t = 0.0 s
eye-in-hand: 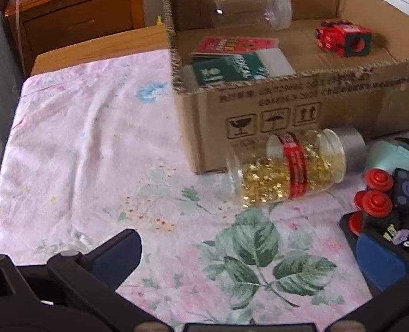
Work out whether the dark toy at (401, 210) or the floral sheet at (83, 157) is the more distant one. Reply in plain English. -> Of the dark toy at (401, 210) and the floral sheet at (83, 157), the one farther from the camera is the floral sheet.
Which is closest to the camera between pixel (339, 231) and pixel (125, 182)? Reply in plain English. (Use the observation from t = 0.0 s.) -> The nearer to the camera, of pixel (339, 231) and pixel (125, 182), is pixel (339, 231).
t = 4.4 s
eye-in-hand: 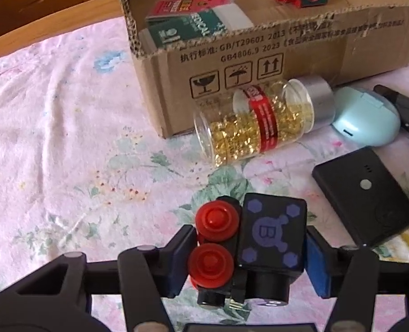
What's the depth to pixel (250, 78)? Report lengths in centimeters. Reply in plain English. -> The distance from the camera to pixel (250, 78) is 22.7 centimetres.
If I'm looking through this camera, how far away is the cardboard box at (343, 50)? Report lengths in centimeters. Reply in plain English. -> Along the camera's viewing axis, the cardboard box at (343, 50) is 23.3 centimetres out.
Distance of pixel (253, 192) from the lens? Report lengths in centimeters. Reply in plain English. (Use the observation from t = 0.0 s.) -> Seen from the camera, pixel (253, 192) lies at a depth of 21.7 centimetres.
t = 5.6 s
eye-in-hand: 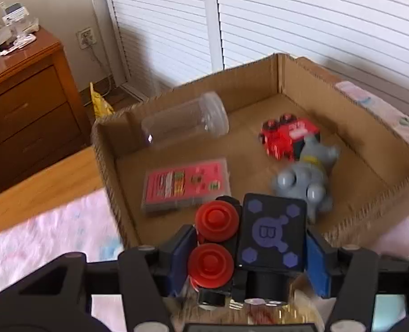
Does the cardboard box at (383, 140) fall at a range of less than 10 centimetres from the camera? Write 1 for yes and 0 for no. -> 0
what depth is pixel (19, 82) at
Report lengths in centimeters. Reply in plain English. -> In this image, the depth of pixel (19, 82) is roughly 91.7 centimetres.
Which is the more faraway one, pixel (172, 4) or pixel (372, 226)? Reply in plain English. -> Checking pixel (172, 4) against pixel (372, 226), the farther from the camera turns out to be pixel (172, 4).
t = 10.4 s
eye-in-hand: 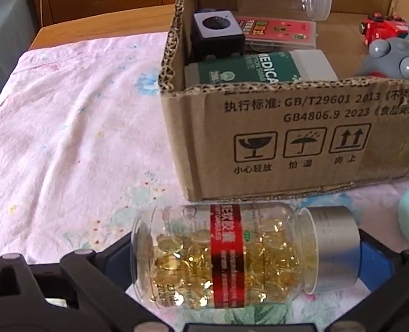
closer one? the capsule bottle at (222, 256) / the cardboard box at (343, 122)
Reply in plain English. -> Between the capsule bottle at (222, 256) and the cardboard box at (343, 122), the lens is nearest to the capsule bottle.
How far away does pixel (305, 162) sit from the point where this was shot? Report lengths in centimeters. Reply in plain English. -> In camera coordinates, pixel (305, 162) has a depth of 16.6 centimetres.
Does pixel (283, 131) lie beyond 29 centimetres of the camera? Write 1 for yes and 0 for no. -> 0
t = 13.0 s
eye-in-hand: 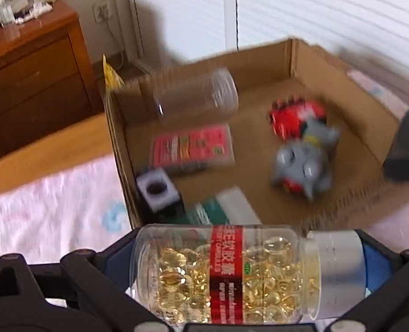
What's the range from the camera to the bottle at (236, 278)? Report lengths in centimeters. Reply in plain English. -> The bottle at (236, 278) appears at a camera distance of 11.1 centimetres.
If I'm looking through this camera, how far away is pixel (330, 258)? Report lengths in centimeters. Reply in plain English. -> In camera coordinates, pixel (330, 258) has a depth of 11.1 centimetres.
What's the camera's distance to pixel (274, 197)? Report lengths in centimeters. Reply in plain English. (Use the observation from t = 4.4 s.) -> Seen from the camera, pixel (274, 197) lies at a depth of 14.5 centimetres.
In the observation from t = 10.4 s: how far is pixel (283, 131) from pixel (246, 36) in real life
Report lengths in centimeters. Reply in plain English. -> As the crow flies, pixel (246, 36) to pixel (283, 131) is 14.6 centimetres.
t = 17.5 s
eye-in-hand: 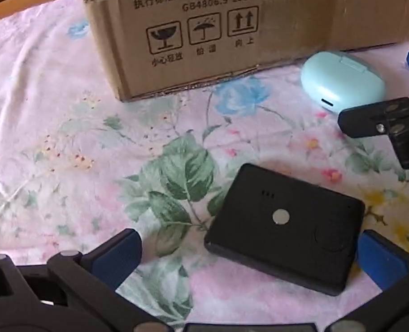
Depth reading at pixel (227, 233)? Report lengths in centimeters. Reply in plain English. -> The camera depth at pixel (227, 233) is 14.9 centimetres.
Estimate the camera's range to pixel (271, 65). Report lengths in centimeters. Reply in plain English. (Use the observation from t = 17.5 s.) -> Looking through the camera, pixel (271, 65) is about 22.2 centimetres away.
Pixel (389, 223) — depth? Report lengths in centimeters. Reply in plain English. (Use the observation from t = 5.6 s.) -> The picture puts pixel (389, 223) at a depth of 25.9 centimetres.
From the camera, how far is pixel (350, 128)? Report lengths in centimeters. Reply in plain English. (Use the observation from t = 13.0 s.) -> Pixel (350, 128) is at a depth of 35.4 centimetres.
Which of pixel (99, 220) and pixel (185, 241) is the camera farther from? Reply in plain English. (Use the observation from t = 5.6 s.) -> Of pixel (99, 220) and pixel (185, 241), the one sitting further away is pixel (99, 220).
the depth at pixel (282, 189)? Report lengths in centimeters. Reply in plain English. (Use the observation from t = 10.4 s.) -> In camera coordinates, pixel (282, 189) has a depth of 18.2 centimetres.
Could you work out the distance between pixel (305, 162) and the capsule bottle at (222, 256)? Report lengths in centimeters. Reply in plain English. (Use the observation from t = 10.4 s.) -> Going straight from pixel (305, 162) to the capsule bottle at (222, 256) covers 7.5 centimetres.
